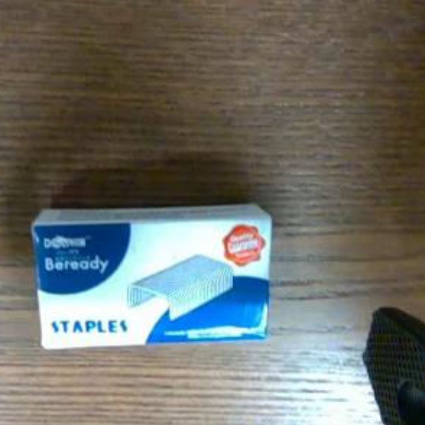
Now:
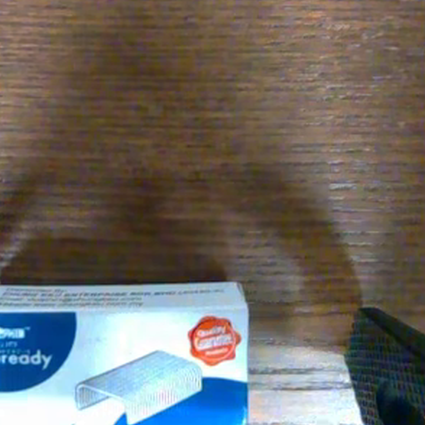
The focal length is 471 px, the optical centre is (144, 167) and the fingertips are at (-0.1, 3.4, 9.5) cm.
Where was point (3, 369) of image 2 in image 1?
[65, 274]
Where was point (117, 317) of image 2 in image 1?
[165, 226]
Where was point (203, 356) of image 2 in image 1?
[234, 258]
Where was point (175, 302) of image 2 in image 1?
[210, 216]
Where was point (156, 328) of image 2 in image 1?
[196, 235]
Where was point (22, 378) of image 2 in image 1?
[82, 281]
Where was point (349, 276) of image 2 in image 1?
[344, 201]
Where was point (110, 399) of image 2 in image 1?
[156, 297]
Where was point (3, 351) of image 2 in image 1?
[66, 258]
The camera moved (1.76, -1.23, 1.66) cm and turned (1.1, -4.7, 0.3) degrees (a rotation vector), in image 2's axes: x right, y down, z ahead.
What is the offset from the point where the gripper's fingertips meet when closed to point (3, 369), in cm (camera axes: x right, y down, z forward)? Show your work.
Same point in image 1: (65, 274)
Lens distortion: small
Corrected for the turn = (65, 274) rotated by (-1.1, 4.7, -0.3) degrees = (105, 283)
Parallax in x = 105 - 3 = 102 px
Pixels from centre = 105 - 144 = -39 px
Depth = (focal length * move right - pixels from centre * move ahead) / parallax = (471 * 1.76 - (-39) * 1.66) / 102 = (828.96 - (-64.74)) / 102 = 893.7 / 102 = 8.8 cm
Right of the camera = (x - centre x) * depth / focal length = (3 - 144) * 8.8 / 471 = -2.6 cm
Down from the camera = (y - centre y) * depth / focal length = (369 - 167) * 8.8 / 471 = 3.8 cm
From the fingertips = (right, down, depth) - fingertips = (-2.6, 3.8, 8.8) - (-0.1, 3.4, 9.5) = (-2.5, 0.4, -0.7) cm
Would the fingertips close on that exact spot? maybe
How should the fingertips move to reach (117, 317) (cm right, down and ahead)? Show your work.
Same point in image 1: (165, 226)
Lens distortion: small
Corrected for the turn = (165, 226) rotated by (-1.1, 4.7, -0.3) degrees = (204, 235)
Parallax in x = 204 - 117 = 87 px
Pixels from centre = 204 - 144 = 60 px
Depth = (focal length * move right - pixels from centre * move ahead) / parallax = (471 * 1.76 - 60 * 1.66) / 87 = (828.96 - 99.6) / 87 = 729.36 / 87 = 8.4 cm
Right of the camera = (x - centre x) * depth / focal length = (117 - 144) * 8.4 / 471 = -0.5 cm
Down from the camera = (y - centre y) * depth / focal length = (317 - 167) * 8.4 / 471 = 2.7 cm
From the fingertips = (right, down, depth) - fingertips = (-0.5, 2.7, 8.4) - (-0.1, 3.4, 9.5) = (-0.4, -0.7, -1.1) cm
Would the fingertips close on that exact spot? maybe
